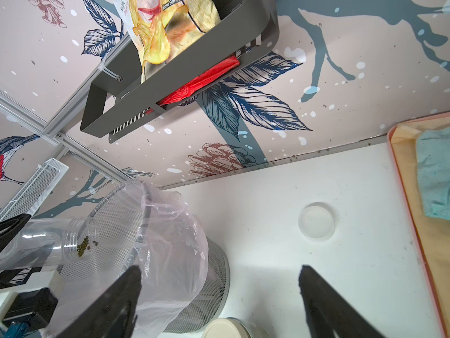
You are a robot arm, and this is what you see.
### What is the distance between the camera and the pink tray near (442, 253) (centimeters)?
About 26.5 cm

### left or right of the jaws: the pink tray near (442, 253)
Right

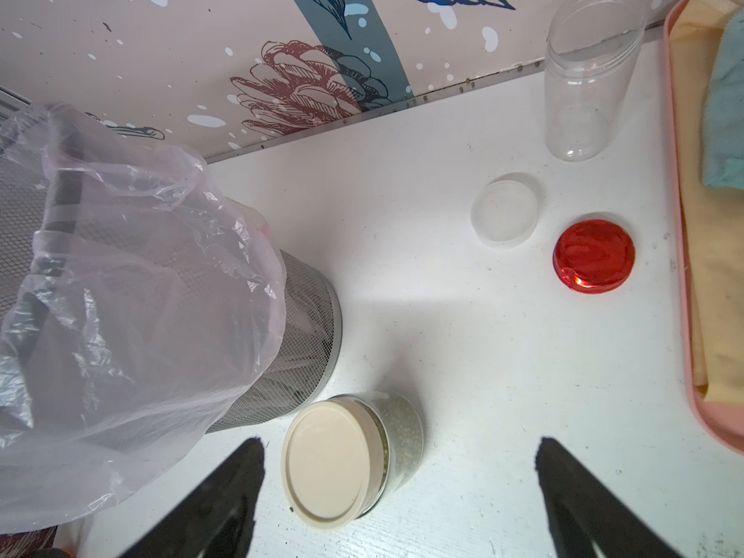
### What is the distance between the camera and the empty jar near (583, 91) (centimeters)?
About 23.9 cm

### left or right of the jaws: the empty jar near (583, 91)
Right

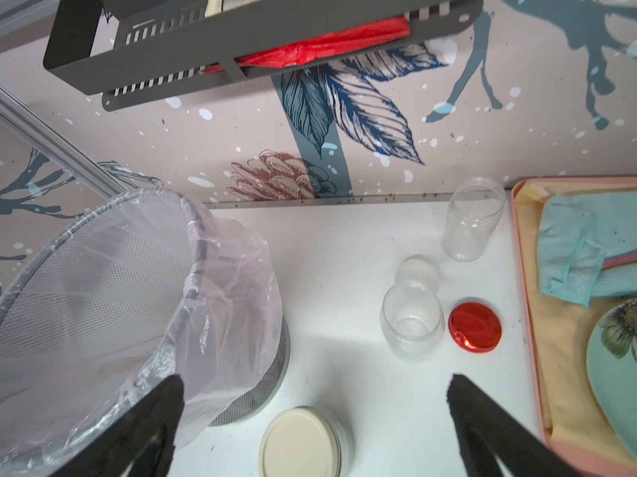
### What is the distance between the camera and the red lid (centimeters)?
About 37.0 cm

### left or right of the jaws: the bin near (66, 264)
Left

